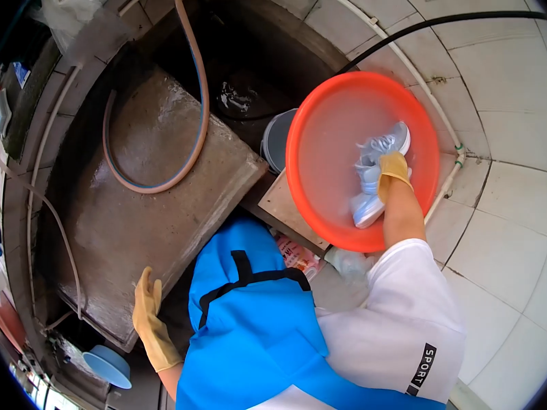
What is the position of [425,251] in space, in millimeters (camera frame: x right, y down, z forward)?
(196, 63, 218)

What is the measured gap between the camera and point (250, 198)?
26.73 inches

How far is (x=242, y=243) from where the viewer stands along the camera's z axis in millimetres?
527

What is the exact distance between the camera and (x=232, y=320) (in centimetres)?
21.3

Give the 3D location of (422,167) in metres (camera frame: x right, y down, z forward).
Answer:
(0.515, -0.124, 0.590)

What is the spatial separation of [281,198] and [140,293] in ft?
1.631

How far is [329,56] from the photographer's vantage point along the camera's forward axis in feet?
1.940

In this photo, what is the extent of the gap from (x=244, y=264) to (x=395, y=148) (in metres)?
0.555

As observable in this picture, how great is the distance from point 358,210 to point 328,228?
0.131 meters

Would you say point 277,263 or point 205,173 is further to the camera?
point 205,173

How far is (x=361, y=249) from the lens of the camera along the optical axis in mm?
580

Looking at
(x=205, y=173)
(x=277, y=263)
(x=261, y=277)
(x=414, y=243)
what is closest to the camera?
(x=414, y=243)

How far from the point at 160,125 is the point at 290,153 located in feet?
1.232

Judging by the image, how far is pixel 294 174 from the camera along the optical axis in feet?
1.650

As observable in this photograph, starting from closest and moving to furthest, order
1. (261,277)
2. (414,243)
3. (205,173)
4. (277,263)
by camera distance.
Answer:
1. (414,243)
2. (261,277)
3. (277,263)
4. (205,173)

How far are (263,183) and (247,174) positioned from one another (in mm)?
119

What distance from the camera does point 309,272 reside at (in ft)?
2.985

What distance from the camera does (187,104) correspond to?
50.5cm

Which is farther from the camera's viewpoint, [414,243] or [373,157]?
[373,157]

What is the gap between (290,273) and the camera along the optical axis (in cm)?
48.8

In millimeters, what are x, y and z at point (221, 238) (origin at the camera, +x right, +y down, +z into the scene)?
(-143, 91, 557)

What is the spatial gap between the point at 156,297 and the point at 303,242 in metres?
0.525
